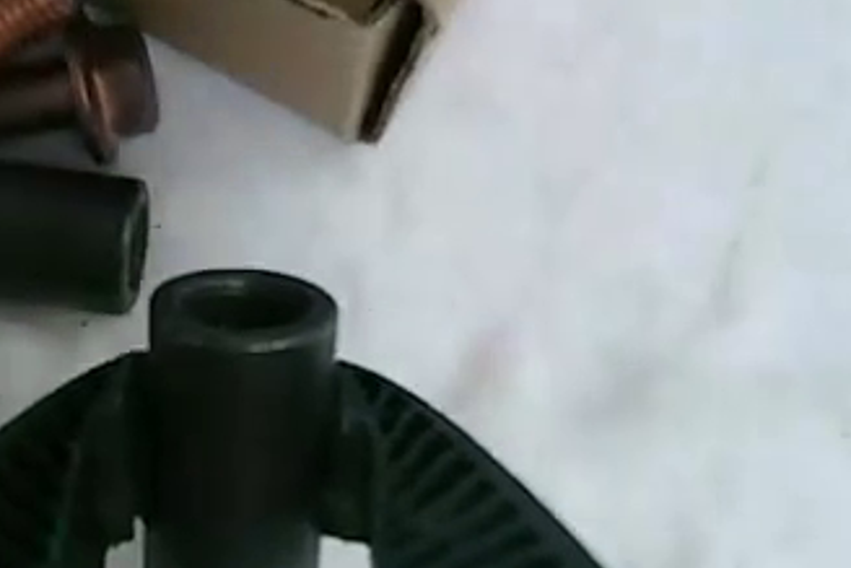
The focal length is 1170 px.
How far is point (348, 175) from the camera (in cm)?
17.3
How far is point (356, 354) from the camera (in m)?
0.165
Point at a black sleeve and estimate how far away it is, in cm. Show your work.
Location: (237, 387)
Opposite edges: (151, 462), (328, 462)
Span in the image = 328 - 151 = 177 px
Real span ≈ 1.9 cm
Depth = focal length · real span / span in the image = 1170 · 1.9 / 177 = 12.6 cm
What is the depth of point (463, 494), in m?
0.110
